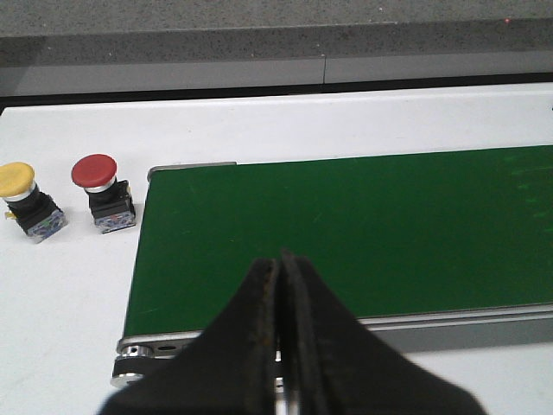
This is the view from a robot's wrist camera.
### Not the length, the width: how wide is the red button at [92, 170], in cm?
3.8cm

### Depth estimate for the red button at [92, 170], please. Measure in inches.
14.7in

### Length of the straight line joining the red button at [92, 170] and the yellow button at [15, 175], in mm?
65mm

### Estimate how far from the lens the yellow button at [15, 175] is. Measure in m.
0.370m

